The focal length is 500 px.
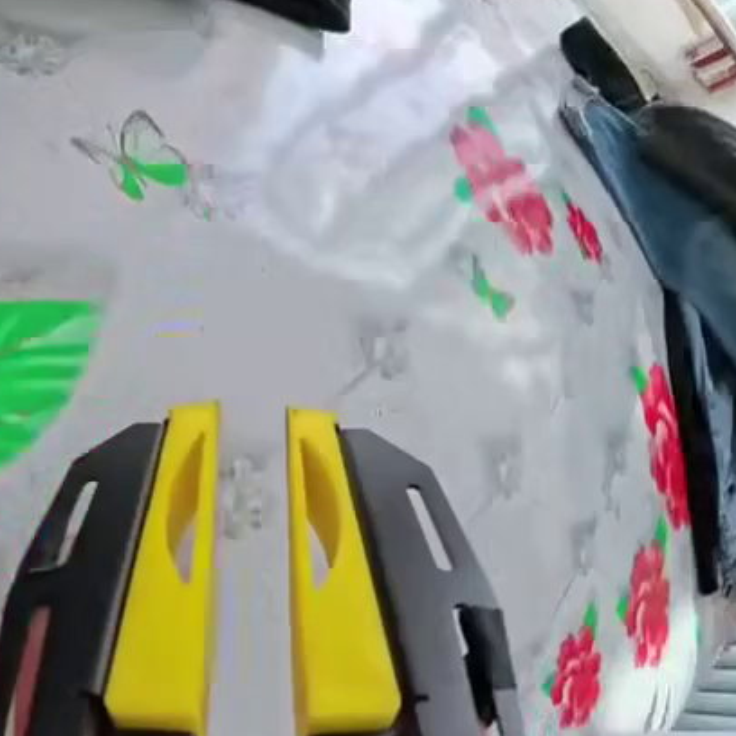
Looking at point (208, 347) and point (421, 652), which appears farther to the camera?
point (208, 347)

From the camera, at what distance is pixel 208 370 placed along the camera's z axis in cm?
20.5

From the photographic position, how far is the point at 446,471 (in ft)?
0.92

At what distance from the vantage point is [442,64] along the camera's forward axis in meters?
0.45

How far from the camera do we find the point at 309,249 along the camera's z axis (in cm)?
26.2

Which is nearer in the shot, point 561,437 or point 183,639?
point 183,639

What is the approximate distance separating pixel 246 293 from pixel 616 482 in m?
0.36

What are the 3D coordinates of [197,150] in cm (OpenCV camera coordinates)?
(-8.1, -11.1, 23.3)

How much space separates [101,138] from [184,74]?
6.7cm

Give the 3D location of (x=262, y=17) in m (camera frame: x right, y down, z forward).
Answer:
(-0.059, -0.237, 0.292)

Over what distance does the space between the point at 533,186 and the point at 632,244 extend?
273 millimetres

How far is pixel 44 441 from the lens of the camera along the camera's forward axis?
0.15 metres

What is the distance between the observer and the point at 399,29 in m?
0.42

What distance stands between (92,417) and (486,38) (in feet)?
2.13

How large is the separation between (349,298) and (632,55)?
2.43 m

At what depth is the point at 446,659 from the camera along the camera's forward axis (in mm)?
67

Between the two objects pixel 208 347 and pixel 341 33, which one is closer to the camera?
pixel 208 347

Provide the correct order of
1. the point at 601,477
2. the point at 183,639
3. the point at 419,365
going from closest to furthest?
the point at 183,639
the point at 419,365
the point at 601,477

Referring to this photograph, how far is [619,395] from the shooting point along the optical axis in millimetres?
473

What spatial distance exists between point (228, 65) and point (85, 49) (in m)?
0.09

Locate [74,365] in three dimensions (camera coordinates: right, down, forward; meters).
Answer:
(-0.109, -0.002, 0.169)

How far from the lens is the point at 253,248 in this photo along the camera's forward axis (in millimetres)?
238

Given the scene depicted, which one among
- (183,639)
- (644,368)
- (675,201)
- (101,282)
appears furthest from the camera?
(675,201)
